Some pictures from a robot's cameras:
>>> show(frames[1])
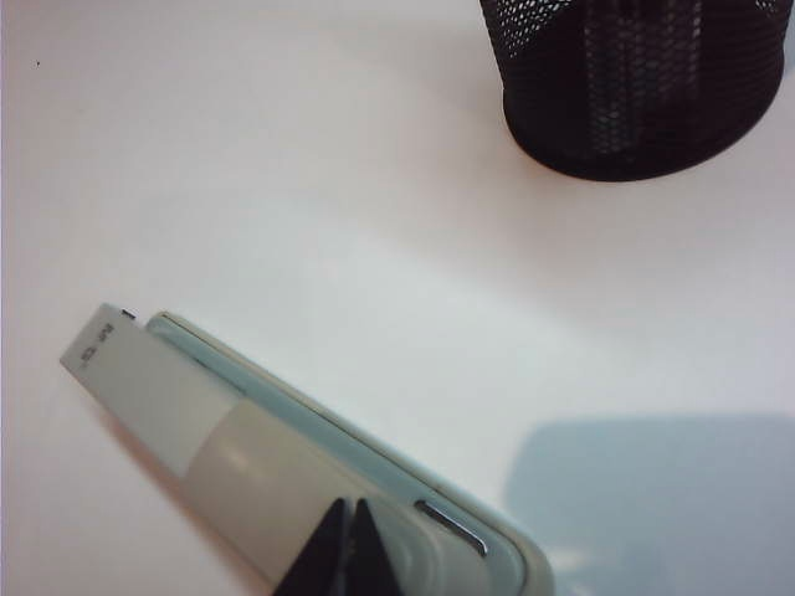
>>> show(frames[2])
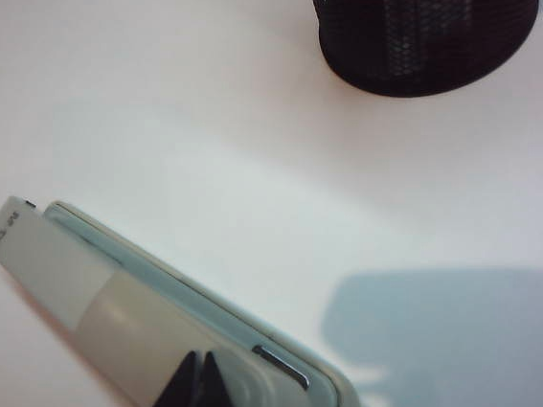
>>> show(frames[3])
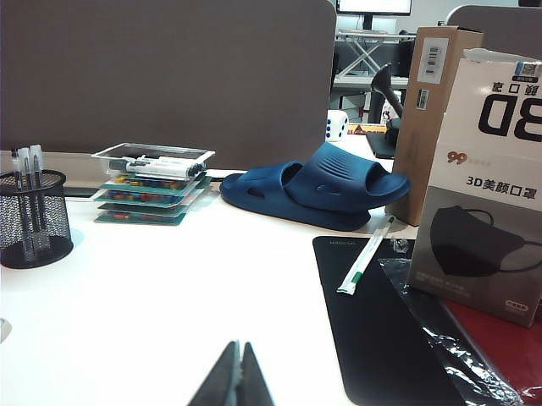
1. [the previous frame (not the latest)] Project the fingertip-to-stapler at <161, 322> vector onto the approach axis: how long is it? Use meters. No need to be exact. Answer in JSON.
{"value_m": 0.02}
